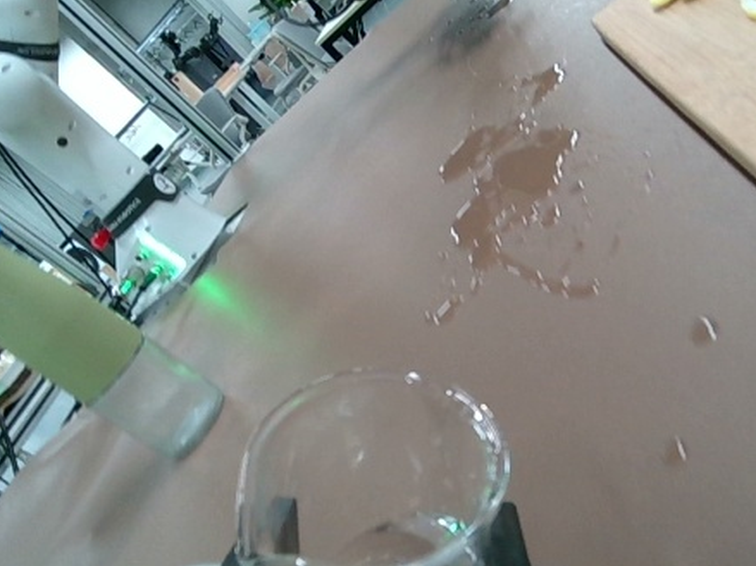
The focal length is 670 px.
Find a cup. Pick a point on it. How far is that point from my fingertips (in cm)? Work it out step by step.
Where the fingertips would meet: at (391, 537), depth ≈ 16.4 cm
Cup: at (386, 463), depth ≈ 16.6 cm
Forward = object depth − fingertip depth = 16.6 − 16.4 = 0.2 cm
Right of the fingertips ≈ -0.1 cm
Down from the fingertips ≈ -1.8 cm
Total distance = √(forward² + right² + down²) = √(0.2² + (-0.1)² + (-1.8)²) = 1.8 cm
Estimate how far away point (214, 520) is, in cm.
42.7
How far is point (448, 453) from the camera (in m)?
0.16
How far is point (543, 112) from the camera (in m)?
0.50
